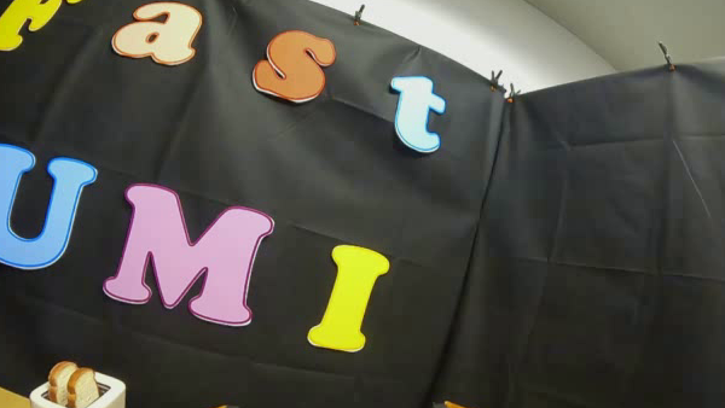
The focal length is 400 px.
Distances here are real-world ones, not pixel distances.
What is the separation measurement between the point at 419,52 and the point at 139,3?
3.016ft

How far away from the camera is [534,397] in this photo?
80.2cm

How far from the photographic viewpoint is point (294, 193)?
0.956 m

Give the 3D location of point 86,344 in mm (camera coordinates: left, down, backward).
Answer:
(640, 359, -677)

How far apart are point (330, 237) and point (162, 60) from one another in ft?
2.266

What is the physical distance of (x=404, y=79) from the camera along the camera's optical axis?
1175 millimetres

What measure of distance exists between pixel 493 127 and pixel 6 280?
5.217ft

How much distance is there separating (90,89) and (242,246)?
60.9cm

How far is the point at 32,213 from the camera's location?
0.660 m

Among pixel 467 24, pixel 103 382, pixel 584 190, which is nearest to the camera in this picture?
pixel 103 382

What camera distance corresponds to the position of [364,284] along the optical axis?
997mm

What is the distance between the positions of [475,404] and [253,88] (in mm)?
1149

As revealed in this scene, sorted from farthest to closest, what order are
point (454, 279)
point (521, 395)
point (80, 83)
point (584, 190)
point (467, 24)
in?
point (467, 24) > point (454, 279) > point (584, 190) > point (521, 395) > point (80, 83)

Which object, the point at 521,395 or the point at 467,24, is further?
the point at 467,24

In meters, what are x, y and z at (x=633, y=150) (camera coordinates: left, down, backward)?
(-0.789, -0.196, -0.918)

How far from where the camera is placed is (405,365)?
1.013 m

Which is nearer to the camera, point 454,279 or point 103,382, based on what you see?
point 103,382

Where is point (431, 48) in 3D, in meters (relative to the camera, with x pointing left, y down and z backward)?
(-0.263, -0.655, -1.323)

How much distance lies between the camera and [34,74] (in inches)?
26.09

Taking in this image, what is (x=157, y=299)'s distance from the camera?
772 millimetres

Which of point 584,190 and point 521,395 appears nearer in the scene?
point 521,395

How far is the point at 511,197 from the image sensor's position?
1.202 m

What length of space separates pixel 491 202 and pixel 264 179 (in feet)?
2.467
